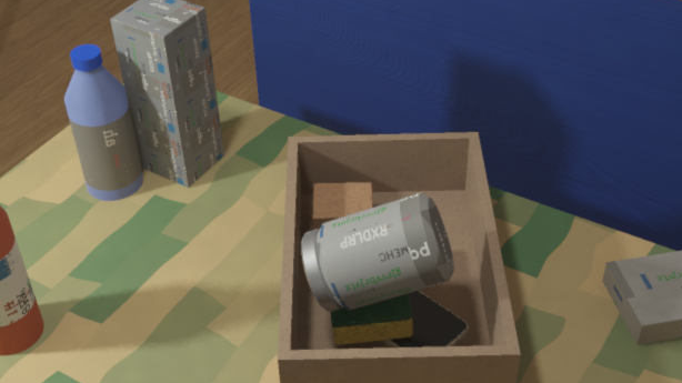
<question>60 cm — is the bottle at <102, 128> closer than that to the camera?
1) Yes
2) No</question>
<answer>2</answer>
<question>50 cm — is the box at <170, 86> closer than that to the camera?
1) Yes
2) No</question>
<answer>2</answer>
<question>100 cm — is the jar at <378, 254> closer than that to the camera?
1) No
2) Yes</question>
<answer>2</answer>
<question>60 cm — is point <680, 275> closer than that to the camera?
1) Yes
2) No</question>
<answer>2</answer>
<question>400 cm — is point <44, 118> closer than that to the camera?
1) No
2) Yes</question>
<answer>2</answer>
<question>300 cm — is point <624, 158> closer than that to the camera?
1) Yes
2) No</question>
<answer>1</answer>
<question>how much further back is point <351, 90> compared to point <158, 117>
1) 75.0 cm
2) 135.4 cm
3) 244.5 cm
4) 41.5 cm</question>
<answer>4</answer>
<question>what depth is point <210, 34> at
1) 251.2 cm
2) 146.7 cm</question>
<answer>1</answer>
